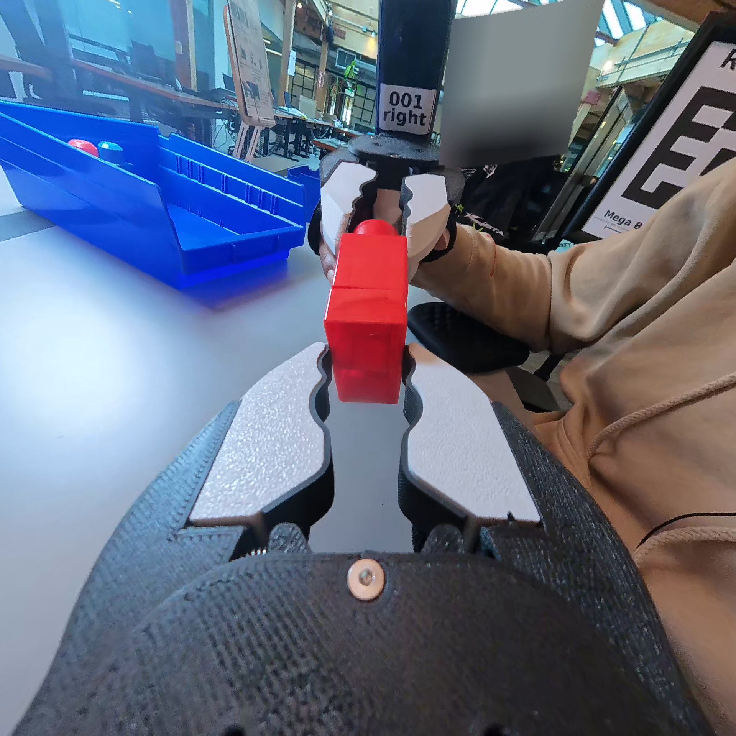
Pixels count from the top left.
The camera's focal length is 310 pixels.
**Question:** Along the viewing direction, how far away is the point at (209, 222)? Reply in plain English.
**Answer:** The point at (209, 222) appears at a camera distance of 50.1 centimetres.

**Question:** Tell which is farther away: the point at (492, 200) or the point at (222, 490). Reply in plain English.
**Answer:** In terms of distance to the camera, between the point at (492, 200) and the point at (222, 490) the larger belongs to the point at (492, 200).

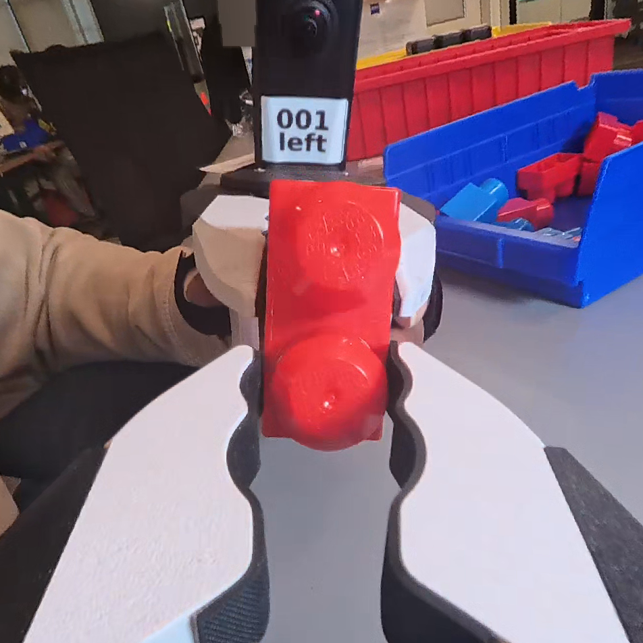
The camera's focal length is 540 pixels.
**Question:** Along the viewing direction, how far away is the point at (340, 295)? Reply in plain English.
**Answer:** The point at (340, 295) appears at a camera distance of 12.3 centimetres.

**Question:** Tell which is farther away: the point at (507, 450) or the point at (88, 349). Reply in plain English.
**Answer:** In terms of distance to the camera, between the point at (507, 450) and the point at (88, 349) the larger belongs to the point at (88, 349).

